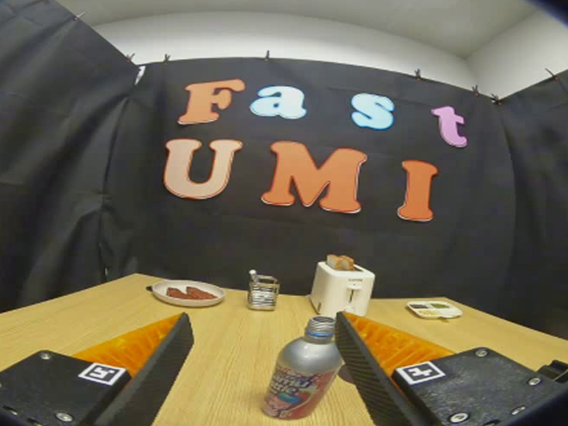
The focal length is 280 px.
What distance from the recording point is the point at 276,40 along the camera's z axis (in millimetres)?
1092

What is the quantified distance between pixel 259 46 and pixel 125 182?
0.908 metres

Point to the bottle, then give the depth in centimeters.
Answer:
[303,367], 23.0 centimeters

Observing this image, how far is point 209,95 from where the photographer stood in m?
0.913

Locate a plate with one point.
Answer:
(188, 293)

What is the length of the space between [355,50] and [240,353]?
1.408m

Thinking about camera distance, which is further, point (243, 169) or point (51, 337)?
point (243, 169)

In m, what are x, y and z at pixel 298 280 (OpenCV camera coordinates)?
(0.047, 0.239, 0.857)

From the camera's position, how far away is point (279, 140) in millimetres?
889

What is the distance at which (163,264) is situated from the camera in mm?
882

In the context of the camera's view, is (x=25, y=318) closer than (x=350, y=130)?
Yes

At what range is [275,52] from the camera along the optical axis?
3.552 ft

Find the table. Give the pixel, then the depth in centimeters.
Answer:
(223, 379), 33.8 centimeters

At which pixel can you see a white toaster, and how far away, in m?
(341,287), 0.608 m

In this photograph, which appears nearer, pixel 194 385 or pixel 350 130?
pixel 194 385

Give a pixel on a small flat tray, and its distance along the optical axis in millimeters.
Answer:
(433, 310), 698 millimeters

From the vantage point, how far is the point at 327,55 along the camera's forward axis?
3.578 feet

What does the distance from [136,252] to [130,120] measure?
57.2cm

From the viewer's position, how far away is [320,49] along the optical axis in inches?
43.07

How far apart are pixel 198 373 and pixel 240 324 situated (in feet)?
0.705

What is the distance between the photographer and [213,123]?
0.903 m

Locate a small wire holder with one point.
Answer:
[263,291]

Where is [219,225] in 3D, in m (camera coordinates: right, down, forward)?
(-0.206, 0.047, 0.879)
